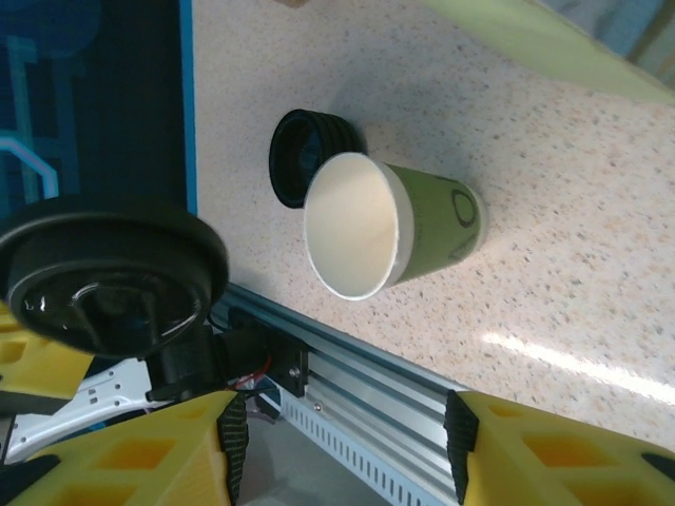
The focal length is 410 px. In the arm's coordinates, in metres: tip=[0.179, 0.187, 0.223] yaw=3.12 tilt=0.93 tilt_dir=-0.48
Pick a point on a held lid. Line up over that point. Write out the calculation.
Held lid: pixel (111, 274)
Where the gripper would land: (639, 292)
Gap right in the image ≈ -0.094 m
Gap up in the image ≈ 0.025 m
Image right, in the arm's axes = (cos(yaw), sin(yaw)) = (cos(3.12), sin(3.12)) = (-1.000, 0.022)
Image up, in the arm's axes = (-sin(yaw), cos(yaw)) = (-0.022, -1.000)
Move = gap right × image right + gap up × image up = -0.094 × (-1.000, 0.022) + 0.025 × (-0.022, -1.000) = (0.093, -0.027) m
Goal = tip + move = (0.179, 0.187) + (0.093, -0.027) = (0.272, 0.160) m
Distance to move = √(0.093² + (-0.027)²) = 0.097 m
Already lined up (within 0.02 m)? 0.097 ≥ 0.02, so no
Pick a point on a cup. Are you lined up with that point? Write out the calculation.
Cup: pixel (397, 221)
Where the gripper would land: (639, 292)
Gap right in the image ≈ -0.081 m
Gap up in the image ≈ 0.041 m
Image right, in the arm's axes = (cos(yaw), sin(yaw)) = (cos(3.12), sin(3.12)) = (-1.000, 0.022)
Image up, in the arm's axes = (-sin(yaw), cos(yaw)) = (-0.022, -1.000)
Move = gap right × image right + gap up × image up = -0.081 × (-1.000, 0.022) + 0.041 × (-0.022, -1.000) = (0.080, -0.043) m
Goal = tip + move = (0.179, 0.187) + (0.080, -0.043) = (0.259, 0.144) m
Distance to move = √(0.080² + (-0.043)²) = 0.091 m
Lined up (within 0.02 m)? 0.091 ≥ 0.02, so no
